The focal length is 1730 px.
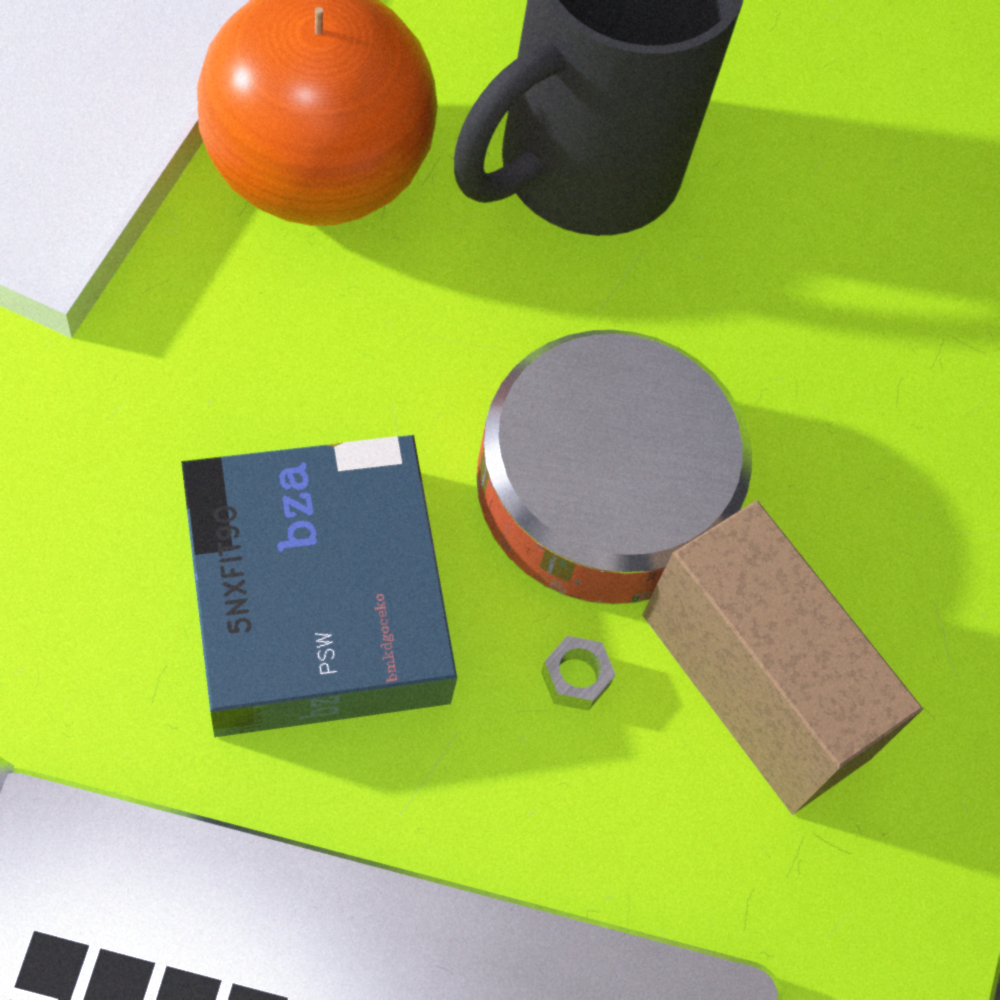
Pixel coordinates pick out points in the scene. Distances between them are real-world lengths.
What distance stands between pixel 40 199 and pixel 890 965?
0.372m

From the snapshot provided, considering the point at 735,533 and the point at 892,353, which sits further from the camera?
the point at 892,353

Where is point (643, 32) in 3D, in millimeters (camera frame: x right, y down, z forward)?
(50, -164, 605)

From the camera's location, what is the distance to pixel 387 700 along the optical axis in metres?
0.517

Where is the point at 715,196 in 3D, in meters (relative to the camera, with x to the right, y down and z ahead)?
(0.078, -0.110, 0.624)

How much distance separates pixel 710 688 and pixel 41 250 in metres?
0.266

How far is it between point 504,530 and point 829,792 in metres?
0.129

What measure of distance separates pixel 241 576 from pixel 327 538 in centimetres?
2.8

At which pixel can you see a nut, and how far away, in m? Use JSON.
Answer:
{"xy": [587, 655], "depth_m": 0.538}

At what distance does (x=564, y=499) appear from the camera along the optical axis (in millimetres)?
527

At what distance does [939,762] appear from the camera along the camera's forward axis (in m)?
0.541

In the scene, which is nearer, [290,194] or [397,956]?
[397,956]

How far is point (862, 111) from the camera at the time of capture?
64.8 cm

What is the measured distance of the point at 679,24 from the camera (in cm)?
59.0

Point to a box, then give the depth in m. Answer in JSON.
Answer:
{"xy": [777, 656], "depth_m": 0.494}

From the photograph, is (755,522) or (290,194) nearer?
(755,522)

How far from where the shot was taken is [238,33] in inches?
21.65

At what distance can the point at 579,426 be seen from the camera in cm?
53.9

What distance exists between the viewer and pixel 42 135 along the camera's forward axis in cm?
60.2
